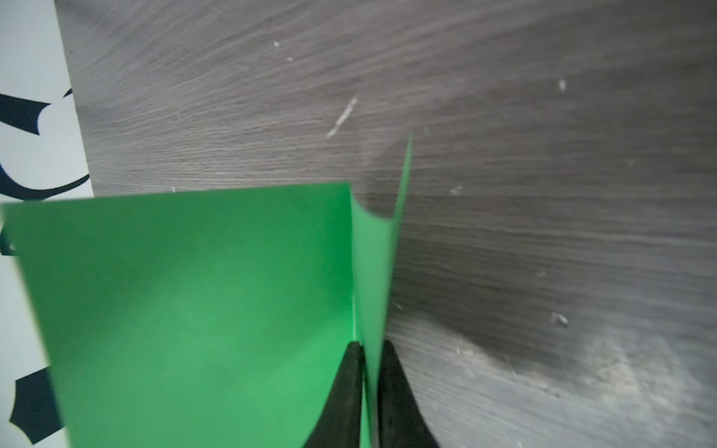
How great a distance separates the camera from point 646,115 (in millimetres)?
68

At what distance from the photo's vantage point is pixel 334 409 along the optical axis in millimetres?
63

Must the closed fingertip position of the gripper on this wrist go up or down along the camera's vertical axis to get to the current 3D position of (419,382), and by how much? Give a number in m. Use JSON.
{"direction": "down", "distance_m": 0.023}

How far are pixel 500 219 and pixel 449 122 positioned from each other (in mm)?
38

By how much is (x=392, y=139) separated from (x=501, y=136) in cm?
4.1

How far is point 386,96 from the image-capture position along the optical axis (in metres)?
0.105

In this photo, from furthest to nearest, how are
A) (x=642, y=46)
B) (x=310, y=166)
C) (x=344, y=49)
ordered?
(x=310, y=166) → (x=344, y=49) → (x=642, y=46)

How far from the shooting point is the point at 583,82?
0.073 m

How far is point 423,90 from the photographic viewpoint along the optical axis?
0.319 ft

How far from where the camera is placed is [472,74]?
0.088m

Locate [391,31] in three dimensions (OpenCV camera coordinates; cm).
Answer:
(1.0, -6.8, 10.0)

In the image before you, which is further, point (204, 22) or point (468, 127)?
point (204, 22)

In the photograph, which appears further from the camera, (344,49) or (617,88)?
(344,49)

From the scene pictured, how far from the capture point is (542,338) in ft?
0.291

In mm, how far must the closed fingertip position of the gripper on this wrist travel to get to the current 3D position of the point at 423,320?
32

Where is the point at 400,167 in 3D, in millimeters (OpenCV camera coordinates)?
(14, -19, 106)

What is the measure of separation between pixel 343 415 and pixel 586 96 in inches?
4.17

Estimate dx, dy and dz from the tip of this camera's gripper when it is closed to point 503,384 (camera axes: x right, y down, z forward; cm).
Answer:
(5.4, 1.1, 0.4)

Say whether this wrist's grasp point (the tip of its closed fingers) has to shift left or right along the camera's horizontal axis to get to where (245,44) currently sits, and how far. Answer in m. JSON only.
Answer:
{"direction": "left", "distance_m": 0.069}

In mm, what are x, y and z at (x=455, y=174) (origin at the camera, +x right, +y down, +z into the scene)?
(34, -14, 96)

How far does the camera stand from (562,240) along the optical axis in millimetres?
82

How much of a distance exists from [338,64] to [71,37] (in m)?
0.396

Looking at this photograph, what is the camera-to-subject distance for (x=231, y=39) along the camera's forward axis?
149 millimetres

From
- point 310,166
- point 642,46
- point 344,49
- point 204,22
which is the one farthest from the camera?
point 204,22

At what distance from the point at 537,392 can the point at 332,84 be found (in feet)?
0.474

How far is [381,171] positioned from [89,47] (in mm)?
372
